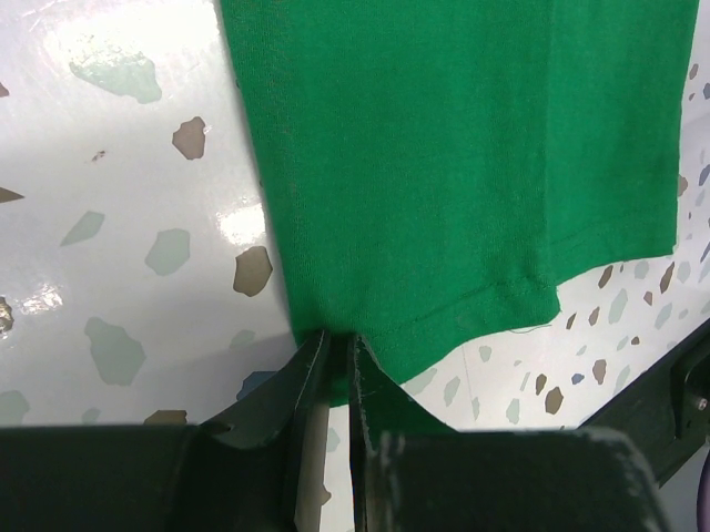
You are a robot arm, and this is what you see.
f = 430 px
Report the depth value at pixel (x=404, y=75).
Approx. 5.5 inches.
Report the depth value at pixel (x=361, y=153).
Approx. 5.5 inches.
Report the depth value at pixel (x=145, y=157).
Approx. 4.4 inches.
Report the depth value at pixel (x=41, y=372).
Approx. 4.4 inches.
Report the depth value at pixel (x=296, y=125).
Approx. 5.0 inches.
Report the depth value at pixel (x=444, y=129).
Approx. 6.0 inches.
